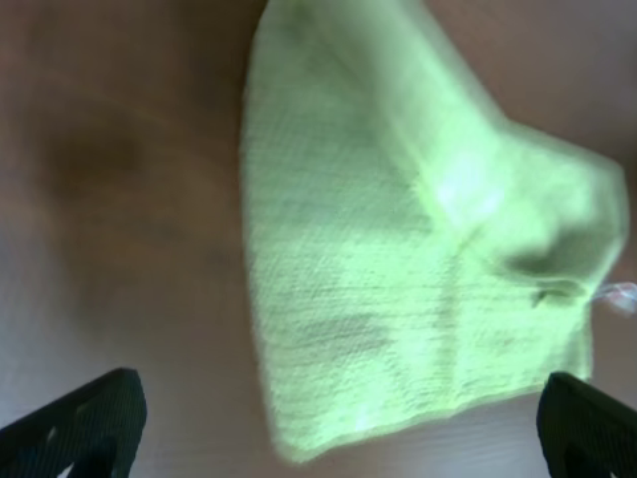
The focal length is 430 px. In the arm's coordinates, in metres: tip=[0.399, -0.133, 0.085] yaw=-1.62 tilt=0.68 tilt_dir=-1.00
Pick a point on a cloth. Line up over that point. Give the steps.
Cloth: pixel (435, 219)
Spot straight below the gripper: (204, 305)
Offset right in the picture: about 0.127 m
Offset up in the picture: about 0.034 m
Picture right, in the arm's axes = (cos(yaw), sin(yaw)) = (cos(-1.62), sin(-1.62)) = (-0.049, -0.999)
Picture up, in the arm's axes = (-sin(yaw), cos(yaw)) = (0.999, -0.049)
Move = offset right * picture right + offset up * picture up = 0.127 * (-0.049, -0.999) + 0.034 * (0.999, -0.049) = (0.028, -0.129) m
Target = tip + move = (0.399, -0.133) + (0.028, -0.129) = (0.427, -0.262) m
Distance to move = sqrt(0.028^2 + (-0.129)^2) = 0.132 m
Lined up before moving (within 0.02 m)? 0.132 >= 0.02, so no
